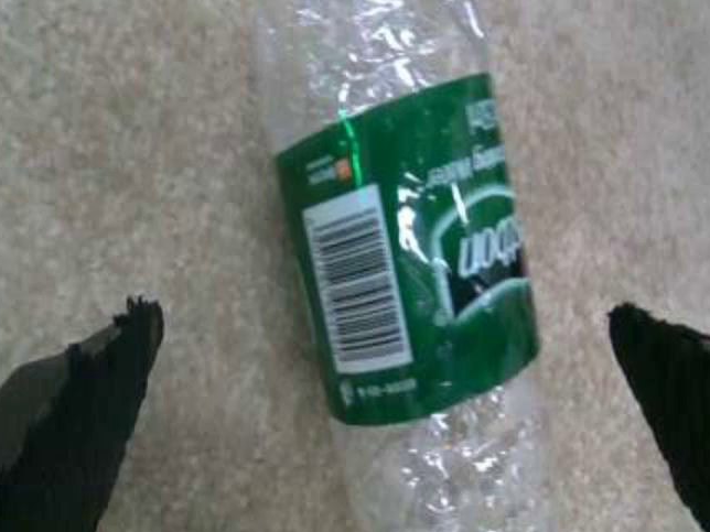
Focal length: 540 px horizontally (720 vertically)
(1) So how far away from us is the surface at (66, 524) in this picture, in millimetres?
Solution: The surface at (66, 524) lies at roughly 79 millimetres from the camera.
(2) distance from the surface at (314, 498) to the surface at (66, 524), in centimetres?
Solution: The segment joining the surface at (314, 498) and the surface at (66, 524) has a length of 9.0 centimetres.
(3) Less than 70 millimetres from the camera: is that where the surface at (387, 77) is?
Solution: no
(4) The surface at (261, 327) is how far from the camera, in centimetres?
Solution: The camera sees the surface at (261, 327) at a depth of 15.9 centimetres.
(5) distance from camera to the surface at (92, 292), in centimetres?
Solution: The surface at (92, 292) has a depth from the camera of 13.7 centimetres.
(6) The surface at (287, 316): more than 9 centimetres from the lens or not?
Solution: yes
